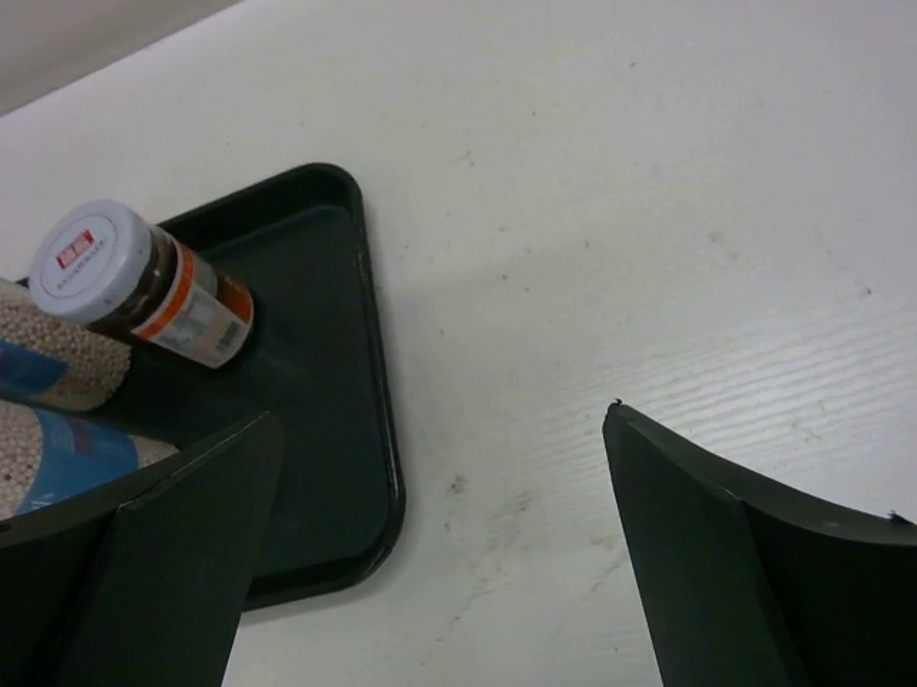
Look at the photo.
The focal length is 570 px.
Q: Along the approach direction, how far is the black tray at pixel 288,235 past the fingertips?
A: 203 millimetres
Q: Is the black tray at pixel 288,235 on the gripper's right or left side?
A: left
